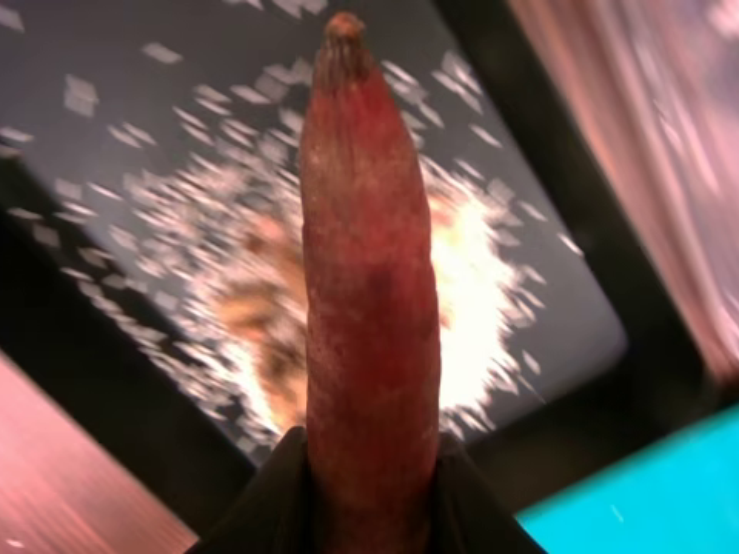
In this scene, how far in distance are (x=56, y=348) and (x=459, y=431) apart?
0.563 feet

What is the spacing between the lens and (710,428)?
0.215 m

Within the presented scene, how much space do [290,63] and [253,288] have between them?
0.080m

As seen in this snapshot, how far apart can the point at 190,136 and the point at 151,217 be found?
0.112ft

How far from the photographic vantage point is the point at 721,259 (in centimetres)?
18.7

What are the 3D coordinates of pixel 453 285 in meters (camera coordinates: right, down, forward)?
(0.032, 0.003, 0.189)

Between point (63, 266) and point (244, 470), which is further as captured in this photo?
point (244, 470)

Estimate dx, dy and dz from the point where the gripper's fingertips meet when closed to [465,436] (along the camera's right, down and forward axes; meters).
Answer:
(0.042, 0.035, 0.121)

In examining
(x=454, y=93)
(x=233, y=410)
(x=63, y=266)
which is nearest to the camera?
(x=454, y=93)

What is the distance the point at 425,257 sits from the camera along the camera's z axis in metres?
0.071

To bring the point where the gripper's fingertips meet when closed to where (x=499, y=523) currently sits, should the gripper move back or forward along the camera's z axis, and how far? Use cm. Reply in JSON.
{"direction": "back", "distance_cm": 3.4}

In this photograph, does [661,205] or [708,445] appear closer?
[661,205]

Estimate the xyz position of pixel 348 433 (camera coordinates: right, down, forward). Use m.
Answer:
(-0.003, 0.022, 0.071)

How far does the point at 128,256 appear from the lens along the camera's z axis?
0.625 feet

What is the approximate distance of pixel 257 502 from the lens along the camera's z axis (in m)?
0.065

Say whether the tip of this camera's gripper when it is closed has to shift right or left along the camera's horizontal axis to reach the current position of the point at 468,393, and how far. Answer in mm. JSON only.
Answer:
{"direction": "right", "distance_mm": 42}

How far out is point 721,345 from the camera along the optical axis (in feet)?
0.665

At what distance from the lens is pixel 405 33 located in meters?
0.162

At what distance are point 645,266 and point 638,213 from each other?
0.86 inches

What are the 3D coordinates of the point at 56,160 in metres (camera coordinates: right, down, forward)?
(-0.112, -0.042, 0.179)

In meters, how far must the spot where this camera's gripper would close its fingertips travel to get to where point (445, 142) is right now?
0.116

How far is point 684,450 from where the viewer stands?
8.62 inches

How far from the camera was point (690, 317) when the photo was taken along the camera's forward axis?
0.199 m

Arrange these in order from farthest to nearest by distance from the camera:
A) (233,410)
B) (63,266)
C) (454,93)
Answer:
(233,410), (63,266), (454,93)

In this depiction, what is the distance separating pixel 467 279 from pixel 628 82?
86mm

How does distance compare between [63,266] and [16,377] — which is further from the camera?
[16,377]

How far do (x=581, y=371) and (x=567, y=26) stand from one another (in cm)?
13.0
